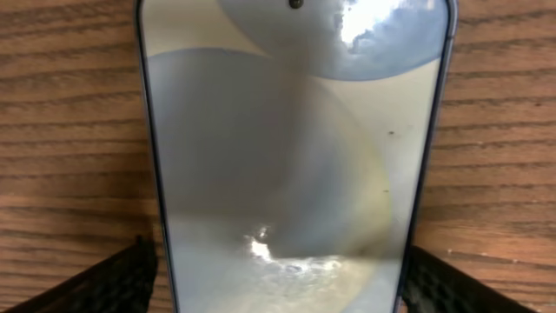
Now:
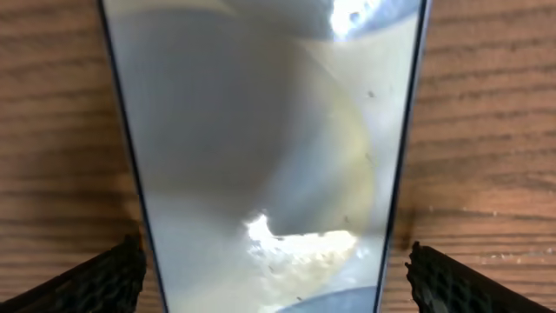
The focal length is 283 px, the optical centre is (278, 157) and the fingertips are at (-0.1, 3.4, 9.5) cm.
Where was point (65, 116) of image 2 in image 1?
[106, 143]
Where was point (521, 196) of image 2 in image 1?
[543, 246]
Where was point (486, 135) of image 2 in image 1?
[507, 183]
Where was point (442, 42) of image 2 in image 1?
[467, 94]
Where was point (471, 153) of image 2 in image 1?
[492, 200]
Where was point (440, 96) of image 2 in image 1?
[464, 143]
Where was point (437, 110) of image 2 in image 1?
[460, 157]
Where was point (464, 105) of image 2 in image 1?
[487, 154]
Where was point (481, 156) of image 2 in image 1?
[502, 203]
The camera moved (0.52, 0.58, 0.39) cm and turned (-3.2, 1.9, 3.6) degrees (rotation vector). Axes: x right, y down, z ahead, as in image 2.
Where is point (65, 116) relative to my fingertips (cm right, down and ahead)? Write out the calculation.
Same point in image 1: (106, 143)
Lens distortion: small
Corrected for the turn = (106, 143) rotated by (3.2, -1.9, -3.6) degrees = (91, 138)
Parallax in x = 91 − 65 = 26 px
Pixels from centre = 91 − 278 = -187 px
Depth = (focal length × move right − pixels from centre × move ahead) ÷ parallax = (283 × 0.52 − (-187) × 0.39) ÷ 26 = (147.16 − (-72.93)) ÷ 26 = 220.09 ÷ 26 = 8.5 cm
Right of the camera = (x − centre x) × depth ÷ focal length = (65 − 278) × 8.5 ÷ 283 = -6.4 cm
Down from the camera = (y − centre y) × depth ÷ focal length = (116 − 157) × 8.5 ÷ 283 = -1.2 cm
Offset = (right, down, depth) − fingertips = (-6.4, -1.2, 8.5) − (-0.1, 3.4, 9.5) = (-6.3, -4.6, -1.0) cm
Between the fingers? no
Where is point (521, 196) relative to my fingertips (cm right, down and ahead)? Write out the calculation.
Same point in image 1: (543, 246)
Lens distortion: small
Corrected for the turn = (543, 246) rotated by (3.2, -1.9, -3.6) degrees = (527, 211)
Parallax in y = 211 − 196 = 15 px
Pixels from centre = 211 − 157 = 54 px
Depth = (focal length × move down − pixels from centre × move ahead) ÷ parallax = (283 × 0.58 − 54 × 0.39) ÷ 15 = (164.14 − 21.06) ÷ 15 = 143.08 ÷ 15 = 9.5 cm
Right of the camera = (x − centre x) × depth ÷ focal length = (521 − 278) × 9.5 ÷ 283 = 8.2 cm
Down from the camera = (y − centre y) × depth ÷ focal length = (196 − 157) × 9.5 ÷ 283 = 1.3 cm
Offset = (right, down, depth) − fingertips = (8.2, 1.3, 9.5) − (-0.1, 3.4, 9.5) = (8.3, -2.1, 0.0) cm
Between the fingers? no
